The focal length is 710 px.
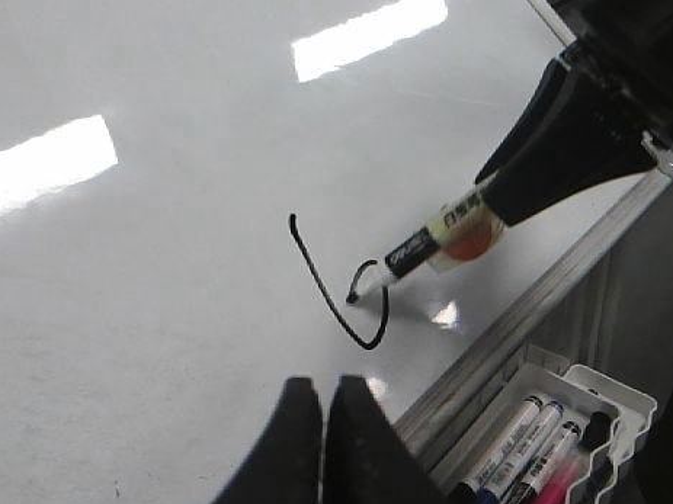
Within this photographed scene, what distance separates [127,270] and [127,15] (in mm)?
146

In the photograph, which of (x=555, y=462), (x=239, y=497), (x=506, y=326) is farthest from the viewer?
(x=555, y=462)

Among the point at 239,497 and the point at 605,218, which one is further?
the point at 605,218

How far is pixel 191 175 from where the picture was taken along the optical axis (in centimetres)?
35.6

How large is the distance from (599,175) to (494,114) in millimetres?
219

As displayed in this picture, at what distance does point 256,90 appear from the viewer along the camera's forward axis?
15.81 inches

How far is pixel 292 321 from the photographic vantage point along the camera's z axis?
353 millimetres

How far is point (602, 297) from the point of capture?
30.02 inches

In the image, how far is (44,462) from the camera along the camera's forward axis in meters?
0.27

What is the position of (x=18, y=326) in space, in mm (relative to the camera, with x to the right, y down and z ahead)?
(-126, 29, 286)

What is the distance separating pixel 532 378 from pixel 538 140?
0.36m

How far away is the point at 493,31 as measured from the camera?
56.4cm

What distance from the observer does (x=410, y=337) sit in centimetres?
38.9

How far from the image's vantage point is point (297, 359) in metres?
0.35

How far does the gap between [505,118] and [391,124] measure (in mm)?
113

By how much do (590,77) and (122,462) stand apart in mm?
248

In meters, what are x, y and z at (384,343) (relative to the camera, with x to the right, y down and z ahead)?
(0.025, 0.048, 0.378)

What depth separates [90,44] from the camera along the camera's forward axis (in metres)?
0.35

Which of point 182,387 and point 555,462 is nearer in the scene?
point 182,387

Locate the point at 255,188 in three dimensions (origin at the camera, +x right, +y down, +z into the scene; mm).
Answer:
(-43, -34, 374)

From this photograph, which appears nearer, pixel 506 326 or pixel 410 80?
pixel 506 326

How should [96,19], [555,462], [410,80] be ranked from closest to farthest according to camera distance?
[96,19]
[410,80]
[555,462]

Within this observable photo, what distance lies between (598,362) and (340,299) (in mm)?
476
